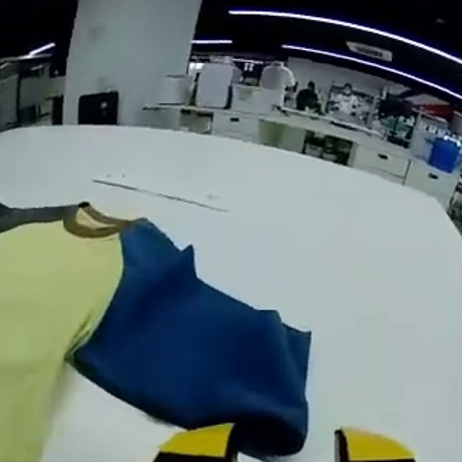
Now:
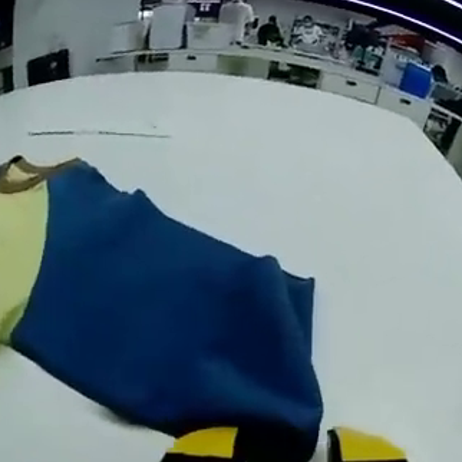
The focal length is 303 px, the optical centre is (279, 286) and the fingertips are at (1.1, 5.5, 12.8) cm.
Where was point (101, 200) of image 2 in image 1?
[163, 256]
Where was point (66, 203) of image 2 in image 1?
[136, 256]
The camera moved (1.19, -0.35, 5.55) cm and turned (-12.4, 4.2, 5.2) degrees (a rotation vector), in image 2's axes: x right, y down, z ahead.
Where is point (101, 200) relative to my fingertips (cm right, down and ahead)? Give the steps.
In image 1: (163, 256)
Lens distortion: too large to triangulate
Depth ≈ 21.3 cm
Right of the camera ≈ -14.9 cm
Down from the camera ≈ -7.3 cm
Offset = (right, down, depth) - fingertips = (-14.9, -7.3, 21.3) - (1.1, 5.5, 12.8) = (-16.0, -12.8, 8.5) cm
Between the fingers? no
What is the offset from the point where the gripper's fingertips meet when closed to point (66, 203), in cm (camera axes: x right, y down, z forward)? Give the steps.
In image 1: (136, 256)
Lens distortion: too large to triangulate
Depth ≈ 20.5 cm
Right of the camera ≈ -18.3 cm
Down from the camera ≈ -7.2 cm
Offset = (right, down, depth) - fingertips = (-18.3, -7.2, 20.5) - (1.1, 5.5, 12.8) = (-19.4, -12.7, 7.7) cm
Between the fingers? no
